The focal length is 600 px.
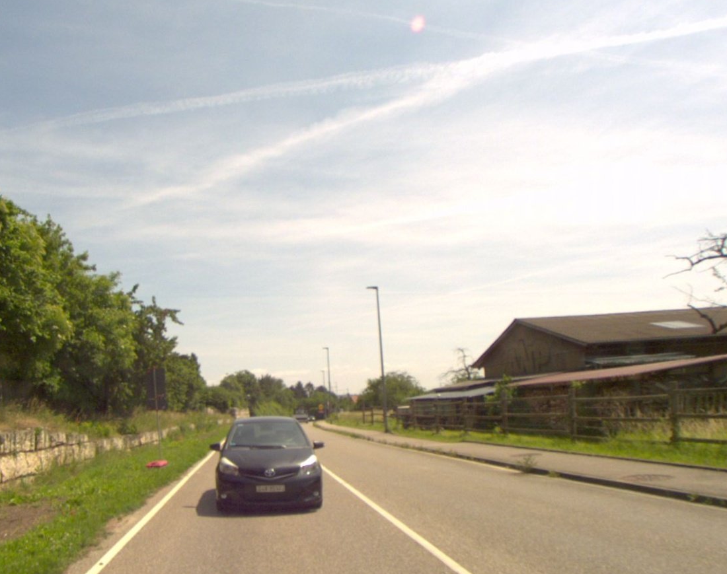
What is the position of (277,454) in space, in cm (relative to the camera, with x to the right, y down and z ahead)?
(-150, 283, 986)

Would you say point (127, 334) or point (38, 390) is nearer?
point (38, 390)

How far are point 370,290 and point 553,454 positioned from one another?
1959cm

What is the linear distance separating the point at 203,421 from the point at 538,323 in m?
26.3

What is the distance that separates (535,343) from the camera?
4041 cm

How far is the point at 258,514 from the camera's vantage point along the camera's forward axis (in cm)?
915

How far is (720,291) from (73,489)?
2264cm

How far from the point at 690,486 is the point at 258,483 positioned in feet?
24.1

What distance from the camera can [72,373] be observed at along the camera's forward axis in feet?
63.6

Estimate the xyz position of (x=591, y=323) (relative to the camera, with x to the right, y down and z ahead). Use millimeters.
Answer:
(13114, 2564, 39399)

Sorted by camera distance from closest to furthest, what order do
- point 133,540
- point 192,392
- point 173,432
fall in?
point 133,540 < point 173,432 < point 192,392

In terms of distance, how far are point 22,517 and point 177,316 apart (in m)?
17.1

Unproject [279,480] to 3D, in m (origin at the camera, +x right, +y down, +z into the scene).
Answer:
(-1.27, 2.87, 8.59)

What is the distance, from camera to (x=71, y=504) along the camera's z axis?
33.3ft

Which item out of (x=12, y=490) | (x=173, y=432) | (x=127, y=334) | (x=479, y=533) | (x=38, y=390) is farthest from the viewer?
(x=173, y=432)

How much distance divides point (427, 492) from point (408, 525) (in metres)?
3.32

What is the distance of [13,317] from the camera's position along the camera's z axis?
1201 cm

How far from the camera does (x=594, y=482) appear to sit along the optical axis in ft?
38.1

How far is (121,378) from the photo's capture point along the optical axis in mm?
22972

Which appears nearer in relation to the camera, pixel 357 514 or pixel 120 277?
pixel 357 514

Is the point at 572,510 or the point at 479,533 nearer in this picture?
the point at 479,533

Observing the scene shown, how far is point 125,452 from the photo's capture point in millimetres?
20112

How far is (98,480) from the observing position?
1356cm
